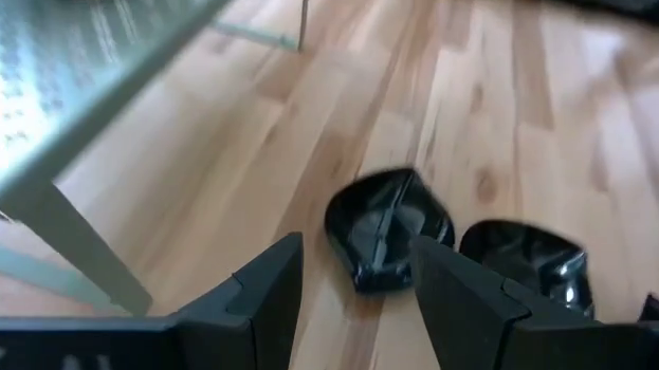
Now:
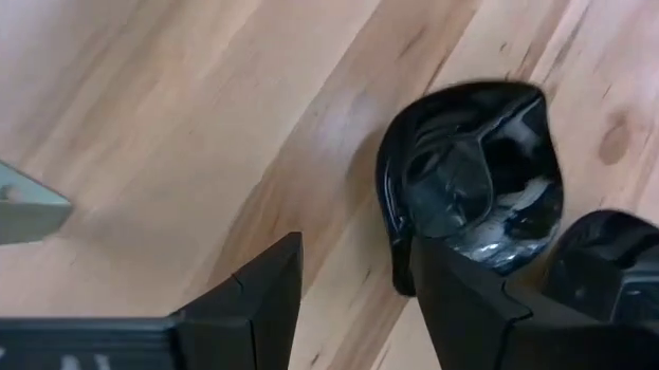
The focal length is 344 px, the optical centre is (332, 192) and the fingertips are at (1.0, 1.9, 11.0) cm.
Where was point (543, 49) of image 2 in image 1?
[417, 148]
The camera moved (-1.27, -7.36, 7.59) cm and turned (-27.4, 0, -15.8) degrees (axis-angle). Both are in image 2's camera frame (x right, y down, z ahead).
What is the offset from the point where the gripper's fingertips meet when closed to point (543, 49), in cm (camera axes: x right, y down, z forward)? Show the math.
Same point in image 1: (417, 148)
Lens distortion: small
Without the rotation = (417, 148) rotated by (27.4, 0, 15.8) degrees = (468, -11)
Disparity in x = 468 - 543 = -75 px
Pixels from centre = 468 - 332 = 136 px
Depth = (focal length * move right - pixels from centre * move ahead) / disparity = (344 * (-1.27) - 136 * 7.59) / (-75) = (-436.88 - 1032.24) / (-75) = -1469.12 / (-75) = 19.6 cm
Right of the camera: about 12.2 cm
Down from the camera: about -8.3 cm
From the fingertips = (right, down, depth) - fingertips = (12.2, -8.3, 19.6) - (1.0, 1.9, 11.0) = (11.2, -10.2, 8.6) cm
Between the fingers? no
